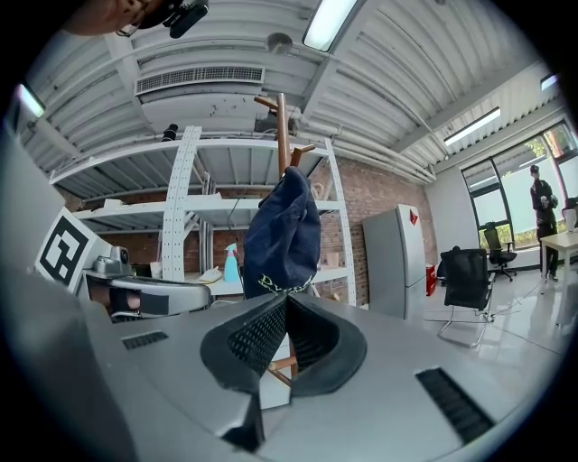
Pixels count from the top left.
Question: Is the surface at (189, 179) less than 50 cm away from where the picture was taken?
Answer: no

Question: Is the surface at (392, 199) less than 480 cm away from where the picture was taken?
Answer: yes

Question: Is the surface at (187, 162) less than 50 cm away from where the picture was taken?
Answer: no

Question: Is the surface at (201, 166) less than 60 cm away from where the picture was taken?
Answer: no

